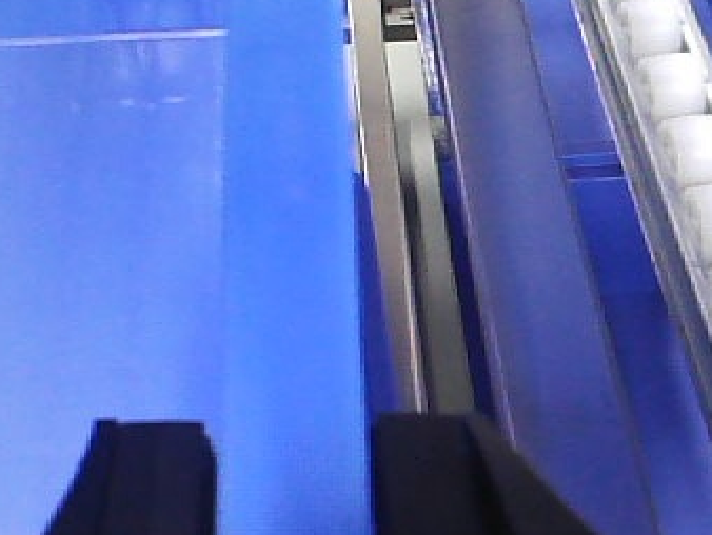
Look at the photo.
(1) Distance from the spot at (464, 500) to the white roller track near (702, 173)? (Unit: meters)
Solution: Approx. 0.354 m
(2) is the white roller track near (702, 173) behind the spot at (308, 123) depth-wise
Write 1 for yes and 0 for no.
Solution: 1
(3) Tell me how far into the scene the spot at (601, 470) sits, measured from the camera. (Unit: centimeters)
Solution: Approx. 29.8 cm
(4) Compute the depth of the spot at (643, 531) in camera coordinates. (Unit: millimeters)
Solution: Approx. 284 mm
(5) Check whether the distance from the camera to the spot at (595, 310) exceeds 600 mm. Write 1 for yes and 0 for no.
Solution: 0
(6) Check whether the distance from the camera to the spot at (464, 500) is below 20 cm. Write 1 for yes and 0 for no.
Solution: 1
